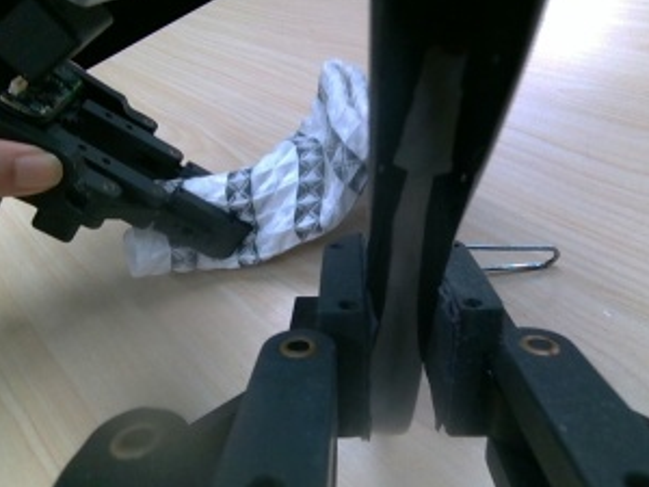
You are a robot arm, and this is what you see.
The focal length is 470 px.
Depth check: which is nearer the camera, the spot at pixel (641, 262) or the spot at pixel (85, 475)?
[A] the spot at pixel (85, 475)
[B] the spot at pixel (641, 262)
A

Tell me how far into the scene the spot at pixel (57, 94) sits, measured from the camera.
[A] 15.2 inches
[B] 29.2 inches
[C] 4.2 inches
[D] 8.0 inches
D

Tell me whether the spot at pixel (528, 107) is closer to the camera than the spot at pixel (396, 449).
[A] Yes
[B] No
B

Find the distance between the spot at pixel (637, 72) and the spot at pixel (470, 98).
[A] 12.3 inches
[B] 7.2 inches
A

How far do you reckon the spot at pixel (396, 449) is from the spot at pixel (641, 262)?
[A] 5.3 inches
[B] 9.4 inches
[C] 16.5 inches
A

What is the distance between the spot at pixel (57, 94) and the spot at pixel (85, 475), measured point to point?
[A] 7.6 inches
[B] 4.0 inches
A

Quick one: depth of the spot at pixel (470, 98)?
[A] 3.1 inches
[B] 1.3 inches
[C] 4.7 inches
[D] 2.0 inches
D

